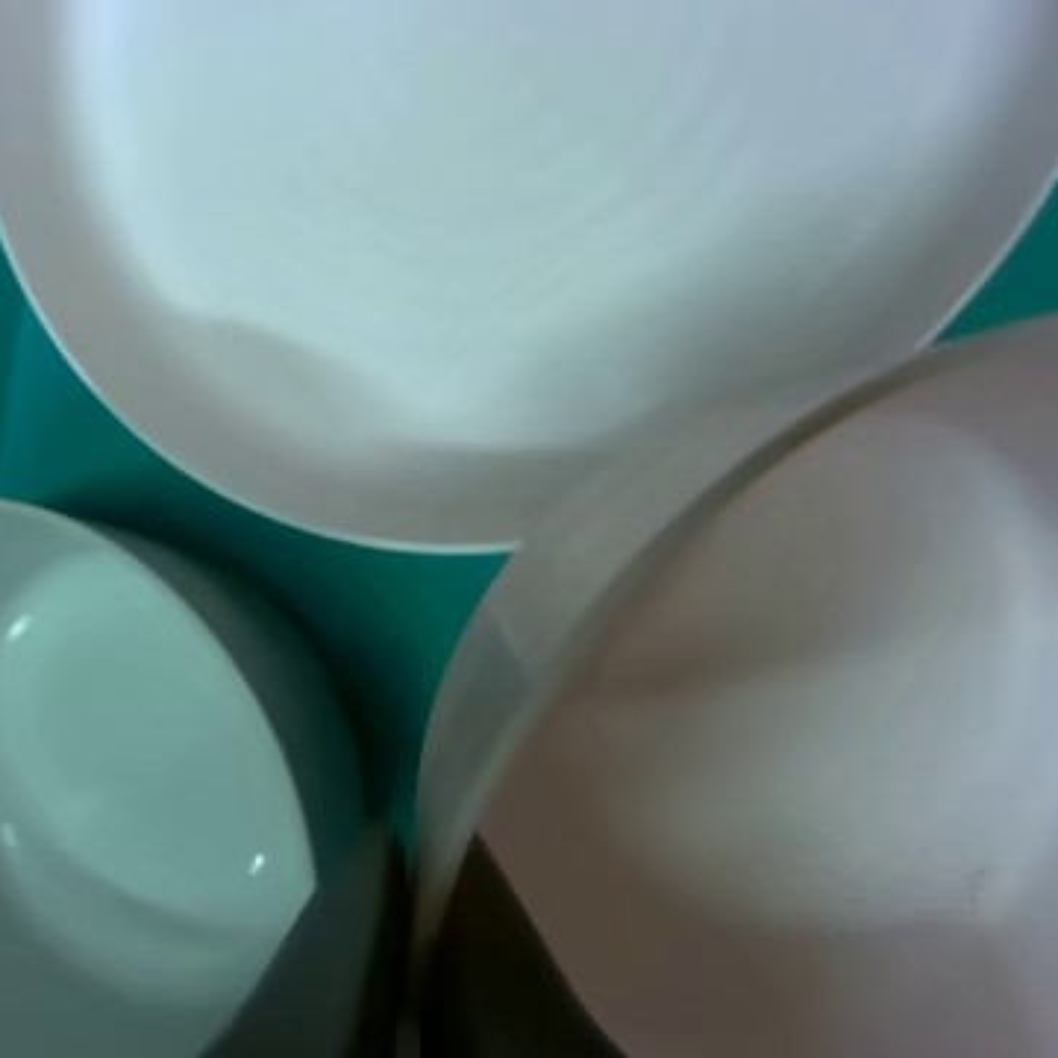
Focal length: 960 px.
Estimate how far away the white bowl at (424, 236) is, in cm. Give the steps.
True span ≈ 15.7 cm
Opposite edges: (19, 274), (983, 274)
Span in the image = 983 - 19 = 964 px
Depth = focal length · true span / span in the image = 960 · 15.7 / 964 = 15.6 cm
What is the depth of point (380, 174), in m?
0.172
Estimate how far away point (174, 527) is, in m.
0.195
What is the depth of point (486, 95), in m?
0.164
